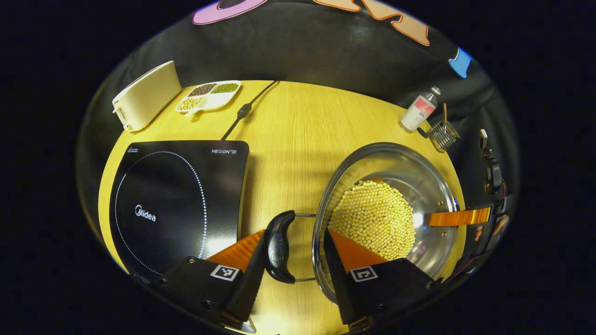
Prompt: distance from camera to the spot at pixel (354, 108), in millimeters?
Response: Measured from the camera, the spot at pixel (354, 108) is 339 mm away.

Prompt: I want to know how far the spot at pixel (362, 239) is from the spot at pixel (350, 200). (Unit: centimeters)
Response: In the real scene, the spot at pixel (362, 239) and the spot at pixel (350, 200) are separated by 6.4 cm, point to point.

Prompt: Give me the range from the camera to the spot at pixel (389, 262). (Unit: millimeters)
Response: Measured from the camera, the spot at pixel (389, 262) is 60 mm away.

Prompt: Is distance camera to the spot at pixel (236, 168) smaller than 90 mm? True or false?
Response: False

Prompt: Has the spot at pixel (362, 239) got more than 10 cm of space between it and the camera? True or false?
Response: True

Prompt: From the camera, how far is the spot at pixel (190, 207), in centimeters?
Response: Measured from the camera, the spot at pixel (190, 207) is 12.4 cm away.

